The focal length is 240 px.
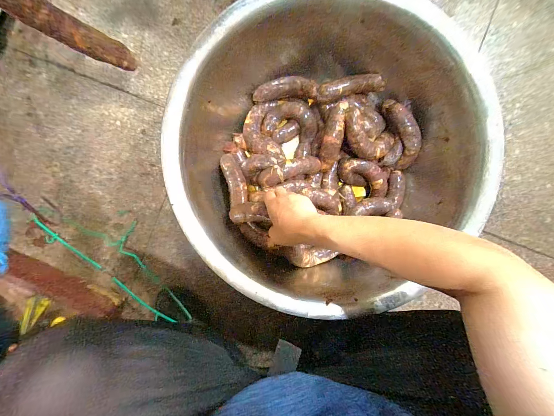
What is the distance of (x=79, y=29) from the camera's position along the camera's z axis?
0.898ft

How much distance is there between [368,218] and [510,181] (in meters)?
0.58

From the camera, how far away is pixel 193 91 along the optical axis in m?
0.40

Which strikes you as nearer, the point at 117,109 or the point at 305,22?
the point at 305,22

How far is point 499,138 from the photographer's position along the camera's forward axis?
1.325 feet

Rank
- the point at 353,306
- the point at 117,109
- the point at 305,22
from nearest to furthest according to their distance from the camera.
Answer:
1. the point at 353,306
2. the point at 305,22
3. the point at 117,109

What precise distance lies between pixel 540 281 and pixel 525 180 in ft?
1.73

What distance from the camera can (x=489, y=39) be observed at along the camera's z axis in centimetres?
60.6

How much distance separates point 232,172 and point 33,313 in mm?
481

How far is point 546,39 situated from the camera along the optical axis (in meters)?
0.59

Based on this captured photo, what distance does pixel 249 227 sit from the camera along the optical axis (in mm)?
512

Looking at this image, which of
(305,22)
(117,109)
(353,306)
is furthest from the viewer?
(117,109)

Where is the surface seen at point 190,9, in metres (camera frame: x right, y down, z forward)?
(-0.208, -0.476, 0.574)

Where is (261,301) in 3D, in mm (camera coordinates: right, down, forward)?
(-25, 153, 394)

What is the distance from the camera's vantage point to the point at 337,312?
40.1 centimetres

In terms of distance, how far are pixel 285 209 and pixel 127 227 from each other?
421 millimetres

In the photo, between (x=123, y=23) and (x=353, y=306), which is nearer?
(x=353, y=306)

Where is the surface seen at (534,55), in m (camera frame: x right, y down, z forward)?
(0.634, -0.375, 0.590)

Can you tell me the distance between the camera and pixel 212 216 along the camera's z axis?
1.465ft

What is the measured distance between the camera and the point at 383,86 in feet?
1.75

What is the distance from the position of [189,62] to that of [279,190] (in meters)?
0.25

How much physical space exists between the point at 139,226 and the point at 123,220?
39mm

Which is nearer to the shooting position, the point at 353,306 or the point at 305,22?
the point at 353,306
